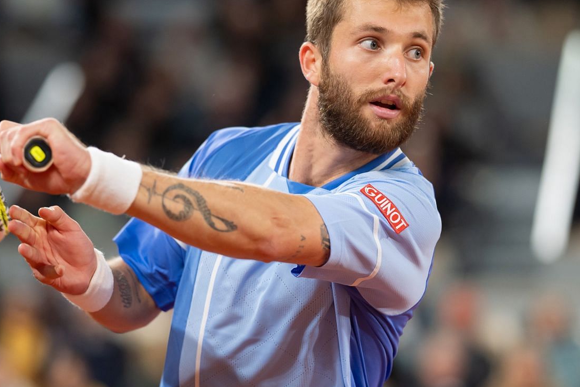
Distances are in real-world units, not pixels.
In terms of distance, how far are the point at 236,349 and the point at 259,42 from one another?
60.4 feet

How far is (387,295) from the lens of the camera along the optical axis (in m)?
6.56

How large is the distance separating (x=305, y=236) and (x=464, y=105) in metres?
19.2

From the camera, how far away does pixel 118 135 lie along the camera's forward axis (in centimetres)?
2291

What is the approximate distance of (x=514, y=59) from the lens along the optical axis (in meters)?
27.0

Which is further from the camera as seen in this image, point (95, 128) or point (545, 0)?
point (545, 0)

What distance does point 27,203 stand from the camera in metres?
21.8

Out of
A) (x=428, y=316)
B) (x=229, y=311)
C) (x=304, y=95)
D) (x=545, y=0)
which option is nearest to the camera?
(x=229, y=311)

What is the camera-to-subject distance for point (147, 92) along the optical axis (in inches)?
935

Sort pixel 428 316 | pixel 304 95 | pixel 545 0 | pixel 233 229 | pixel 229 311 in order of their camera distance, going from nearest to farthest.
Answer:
1. pixel 233 229
2. pixel 229 311
3. pixel 428 316
4. pixel 304 95
5. pixel 545 0

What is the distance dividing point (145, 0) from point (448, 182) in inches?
315

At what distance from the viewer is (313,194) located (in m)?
6.58

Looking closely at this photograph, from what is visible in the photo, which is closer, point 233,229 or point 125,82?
point 233,229

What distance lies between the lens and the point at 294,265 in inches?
266

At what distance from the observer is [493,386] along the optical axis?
16354 mm

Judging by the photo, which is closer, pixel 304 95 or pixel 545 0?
pixel 304 95

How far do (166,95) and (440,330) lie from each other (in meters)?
6.88

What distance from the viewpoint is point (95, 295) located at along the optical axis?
292 inches

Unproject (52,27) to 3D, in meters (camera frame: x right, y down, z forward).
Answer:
(-2.64, -1.85, 27.43)

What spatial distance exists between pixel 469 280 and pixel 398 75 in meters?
15.2

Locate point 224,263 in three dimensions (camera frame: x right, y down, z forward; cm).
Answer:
(-19, 20, 713)

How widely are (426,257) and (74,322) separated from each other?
1231 cm

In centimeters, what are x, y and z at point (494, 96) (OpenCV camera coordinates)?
(222, -105, 2664)
